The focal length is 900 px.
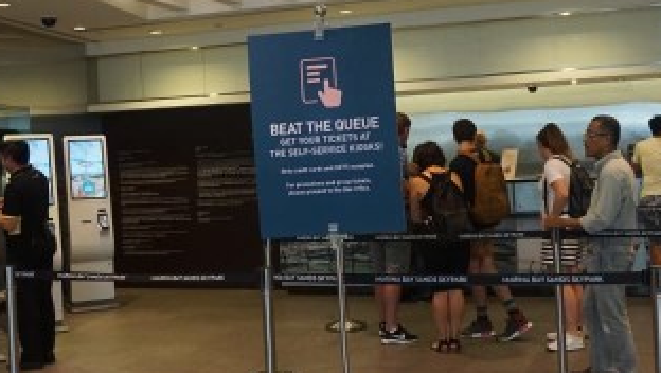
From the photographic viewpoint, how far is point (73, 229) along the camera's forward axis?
9.08 metres

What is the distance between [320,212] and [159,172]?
24.0 feet

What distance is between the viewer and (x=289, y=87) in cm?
385

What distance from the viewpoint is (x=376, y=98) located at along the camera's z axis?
377 cm

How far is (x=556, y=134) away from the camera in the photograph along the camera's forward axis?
6137 mm

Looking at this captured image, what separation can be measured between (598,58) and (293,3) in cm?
313

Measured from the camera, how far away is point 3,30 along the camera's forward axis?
9.17m

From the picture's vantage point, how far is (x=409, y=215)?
714 centimetres

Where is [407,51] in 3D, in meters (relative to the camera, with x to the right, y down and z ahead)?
(0.83, -1.45, 9.68)

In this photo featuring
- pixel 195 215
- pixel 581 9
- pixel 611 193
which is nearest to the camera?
pixel 611 193

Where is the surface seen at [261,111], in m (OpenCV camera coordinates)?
(-0.30, -0.33, 3.88)

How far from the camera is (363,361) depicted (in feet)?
21.5

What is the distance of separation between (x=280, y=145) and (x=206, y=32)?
6.73 metres

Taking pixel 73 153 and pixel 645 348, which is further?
pixel 73 153

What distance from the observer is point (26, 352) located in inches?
269

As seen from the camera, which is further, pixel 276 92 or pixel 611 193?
pixel 611 193

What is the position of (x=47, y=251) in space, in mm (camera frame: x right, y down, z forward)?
(-2167, 492, 6914)

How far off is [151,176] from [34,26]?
2.34 m

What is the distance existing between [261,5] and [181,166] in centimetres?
256

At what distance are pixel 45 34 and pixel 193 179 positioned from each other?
7.76 ft

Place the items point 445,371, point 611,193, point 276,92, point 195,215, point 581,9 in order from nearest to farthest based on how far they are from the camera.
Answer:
point 276,92
point 611,193
point 445,371
point 581,9
point 195,215

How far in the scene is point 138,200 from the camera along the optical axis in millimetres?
10986

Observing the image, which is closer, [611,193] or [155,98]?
[611,193]
